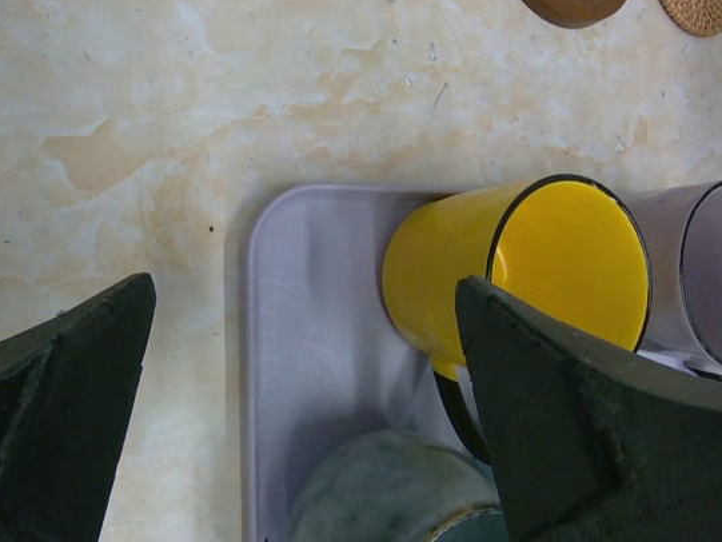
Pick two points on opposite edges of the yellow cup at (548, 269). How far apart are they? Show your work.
Actual span ≈ 11.4 cm
Edge pixels: (384, 298), (644, 253)
Apparent span = √((644 - 384)² + (298 - 253)²) = 264 px
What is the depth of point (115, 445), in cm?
12.2
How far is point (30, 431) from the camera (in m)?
0.085
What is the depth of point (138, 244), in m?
0.227
